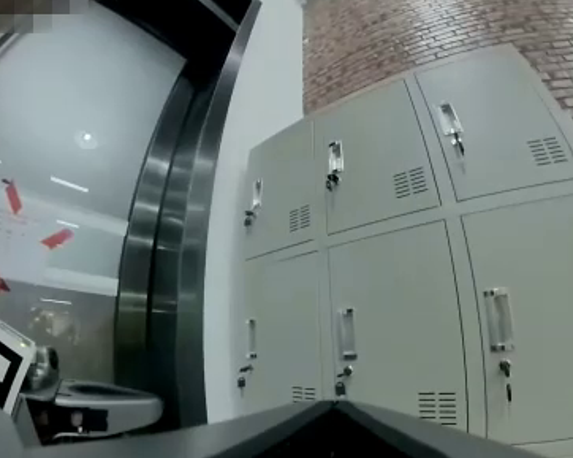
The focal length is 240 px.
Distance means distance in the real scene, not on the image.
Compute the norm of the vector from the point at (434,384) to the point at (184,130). 113.6 cm
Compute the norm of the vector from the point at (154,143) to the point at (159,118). 14.1 cm
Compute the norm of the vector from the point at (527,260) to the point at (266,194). 68.0 cm
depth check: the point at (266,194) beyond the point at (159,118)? no
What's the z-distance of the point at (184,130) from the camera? 95.7 cm
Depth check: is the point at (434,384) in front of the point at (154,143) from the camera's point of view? yes
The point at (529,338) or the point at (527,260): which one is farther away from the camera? the point at (527,260)
